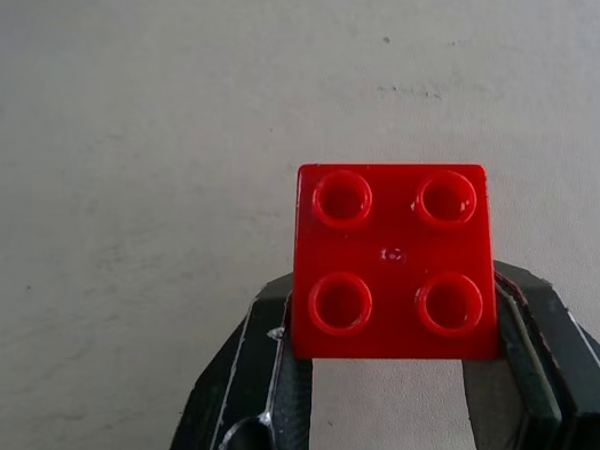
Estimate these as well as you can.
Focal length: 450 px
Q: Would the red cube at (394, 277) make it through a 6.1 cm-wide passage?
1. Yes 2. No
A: 1.
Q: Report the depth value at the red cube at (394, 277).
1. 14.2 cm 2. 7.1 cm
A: 2.
